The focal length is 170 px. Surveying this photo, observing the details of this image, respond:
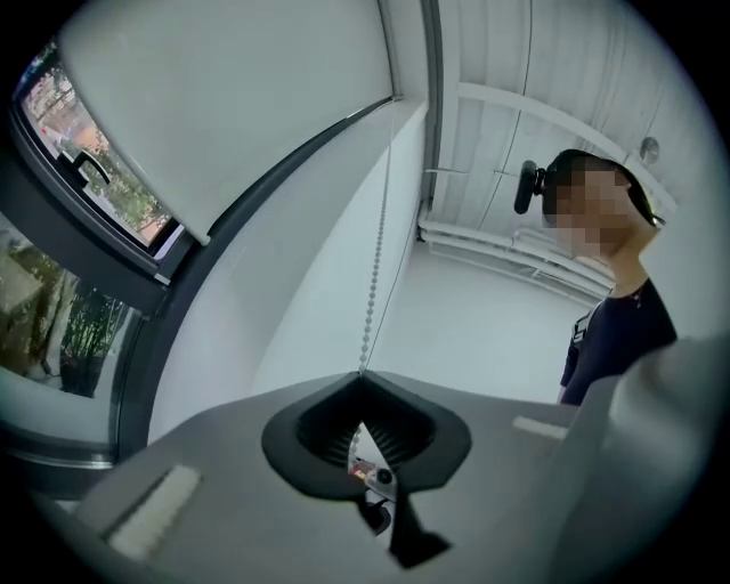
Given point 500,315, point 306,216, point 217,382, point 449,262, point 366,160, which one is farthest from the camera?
point 449,262

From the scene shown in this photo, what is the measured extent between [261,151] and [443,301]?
5.974 ft

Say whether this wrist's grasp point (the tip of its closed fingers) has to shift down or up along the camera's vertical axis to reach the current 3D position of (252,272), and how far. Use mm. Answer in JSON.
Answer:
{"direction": "up", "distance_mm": 81}

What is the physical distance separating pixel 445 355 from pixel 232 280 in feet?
5.621

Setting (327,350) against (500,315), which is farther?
(500,315)

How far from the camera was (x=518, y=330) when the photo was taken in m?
1.436

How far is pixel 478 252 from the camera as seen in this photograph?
5.865ft

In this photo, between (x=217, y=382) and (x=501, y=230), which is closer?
(x=217, y=382)

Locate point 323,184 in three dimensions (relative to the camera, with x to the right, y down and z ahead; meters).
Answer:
(-0.079, -0.222, 0.328)

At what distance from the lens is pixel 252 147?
0.291m

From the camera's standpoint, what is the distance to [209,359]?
0.635ft

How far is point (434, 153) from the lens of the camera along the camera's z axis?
122.3 centimetres

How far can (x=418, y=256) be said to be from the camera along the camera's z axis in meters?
1.962

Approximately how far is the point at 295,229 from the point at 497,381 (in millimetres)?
2002

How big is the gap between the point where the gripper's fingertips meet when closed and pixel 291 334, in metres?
0.153

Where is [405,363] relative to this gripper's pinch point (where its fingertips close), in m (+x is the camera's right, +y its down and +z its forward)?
(0.406, 0.636, 1.387)

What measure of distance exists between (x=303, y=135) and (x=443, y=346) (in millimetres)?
1780

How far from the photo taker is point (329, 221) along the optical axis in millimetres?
263

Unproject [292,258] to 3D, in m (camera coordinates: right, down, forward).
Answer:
(-0.101, -0.046, 0.243)

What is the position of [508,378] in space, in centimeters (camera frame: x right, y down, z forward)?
(143.8, 87.1, 126.7)

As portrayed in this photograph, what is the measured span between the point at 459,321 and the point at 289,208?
1.775 metres

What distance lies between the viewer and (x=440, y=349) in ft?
4.921

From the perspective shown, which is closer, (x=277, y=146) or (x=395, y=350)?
(x=277, y=146)

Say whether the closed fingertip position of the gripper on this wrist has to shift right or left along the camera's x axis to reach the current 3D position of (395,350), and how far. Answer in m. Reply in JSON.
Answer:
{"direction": "right", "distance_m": 0.318}

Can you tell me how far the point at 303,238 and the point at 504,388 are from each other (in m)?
2.048

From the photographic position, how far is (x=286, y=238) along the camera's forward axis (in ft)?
0.874

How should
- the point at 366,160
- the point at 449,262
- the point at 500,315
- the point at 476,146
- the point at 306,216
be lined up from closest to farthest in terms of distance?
the point at 306,216 < the point at 366,160 < the point at 476,146 < the point at 500,315 < the point at 449,262
